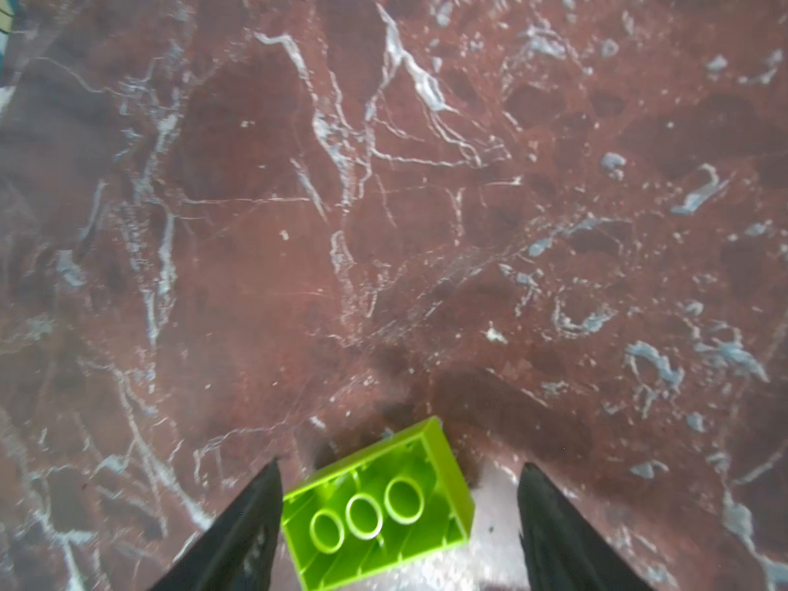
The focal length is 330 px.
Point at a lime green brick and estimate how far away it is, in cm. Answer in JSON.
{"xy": [383, 508], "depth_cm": 11.3}
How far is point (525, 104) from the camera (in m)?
0.122
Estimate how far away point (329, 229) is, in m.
0.147
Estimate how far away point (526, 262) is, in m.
0.119
